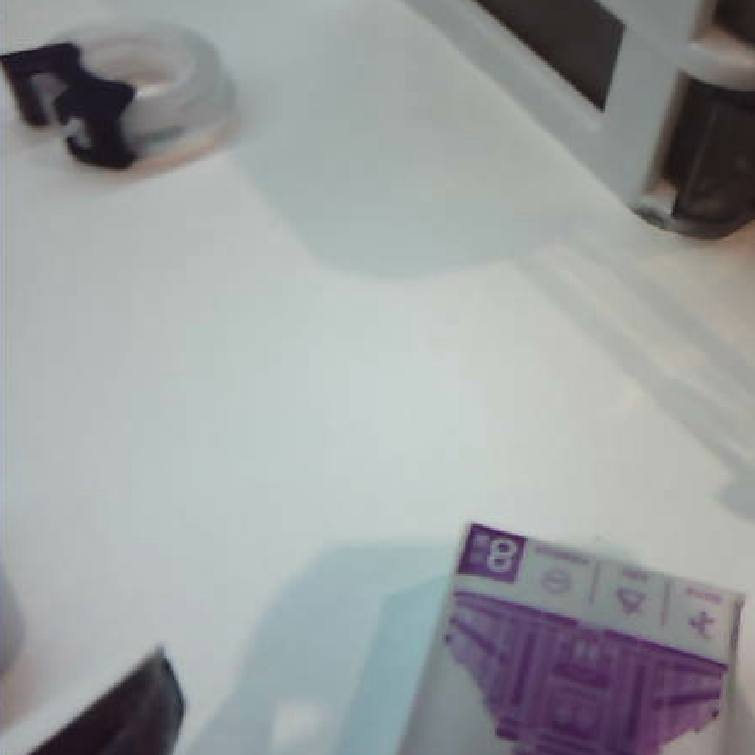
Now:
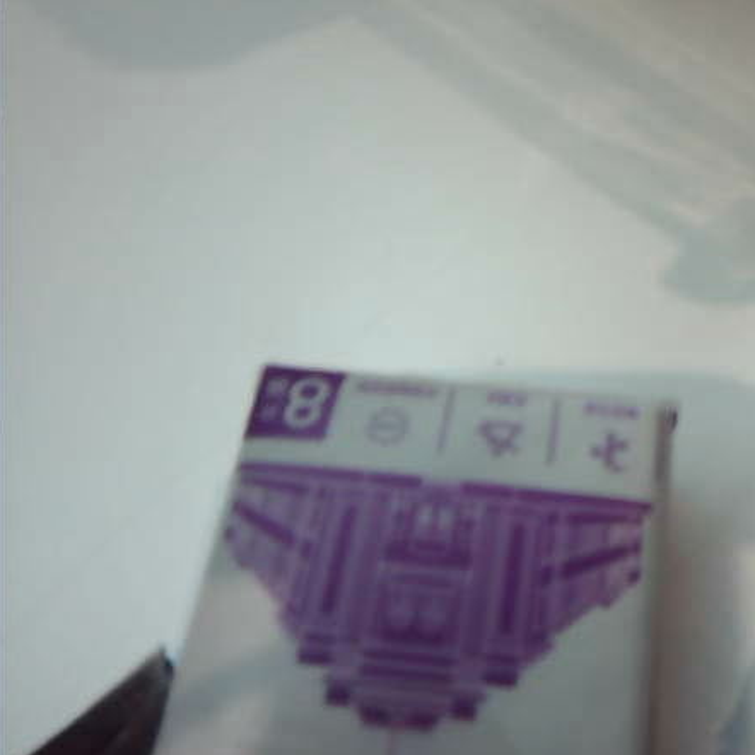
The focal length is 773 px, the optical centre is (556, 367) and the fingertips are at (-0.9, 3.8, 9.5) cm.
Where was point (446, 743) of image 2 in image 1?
out of view
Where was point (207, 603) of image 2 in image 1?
[430, 686]
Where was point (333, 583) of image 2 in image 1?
[520, 685]
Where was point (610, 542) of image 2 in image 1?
[701, 687]
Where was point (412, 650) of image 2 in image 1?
[570, 740]
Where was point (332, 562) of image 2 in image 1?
[518, 670]
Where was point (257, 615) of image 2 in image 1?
[468, 699]
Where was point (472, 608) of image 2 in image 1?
[609, 718]
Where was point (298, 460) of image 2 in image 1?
[496, 594]
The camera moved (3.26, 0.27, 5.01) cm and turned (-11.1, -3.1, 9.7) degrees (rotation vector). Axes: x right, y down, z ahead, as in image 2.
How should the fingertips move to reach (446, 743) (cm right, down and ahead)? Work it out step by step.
Same point in image 1: out of view, so can't triangulate
Depth by eye ≈ 8.0 cm
Right of the camera = (x − centre x) × depth ÷ focal length = (446 − 556) × 8.0 ÷ 773 = -1.1 cm
Down from the camera = (y − centre y) × depth ÷ focal length = (743 − 367) × 8.0 ÷ 773 = 3.9 cm
From the fingertips = (right, down, depth) − fingertips = (-1.1, 3.9, 8.0) − (-0.9, 3.8, 9.5) = (-0.2, 0.1, -1.5) cm
Would the fingertips close on that exact spot? yes
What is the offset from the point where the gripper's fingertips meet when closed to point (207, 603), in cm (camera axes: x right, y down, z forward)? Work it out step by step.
Same point in image 1: (430, 686)
Lens distortion: small
Corrected for the turn = (430, 686) rotated by (11.1, 3.1, -9.7) degrees = (518, 533)
Parallax in x = 518 − 207 = 311 px
Pixels from centre = 518 − 556 = -38 px
Depth = (focal length × move right − pixels from centre × move ahead) ÷ parallax = (773 × 3.26 − (-38) × 5.01) ÷ 311 = (2519.98 − (-190.38)) ÷ 311 = 2710.36 ÷ 311 = 8.7 cm
Right of the camera = (x − centre x) × depth ÷ focal length = (207 − 556) × 8.7 ÷ 773 = -3.9 cm
Down from the camera = (y − centre y) × depth ÷ focal length = (603 − 367) × 8.7 ÷ 773 = 2.7 cm
From the fingertips = (right, down, depth) − fingertips = (-3.9, 2.7, 8.7) − (-0.9, 3.8, 9.5) = (-3.0, -1.1, -0.8) cm
Would the fingertips close on that exact spot? maybe
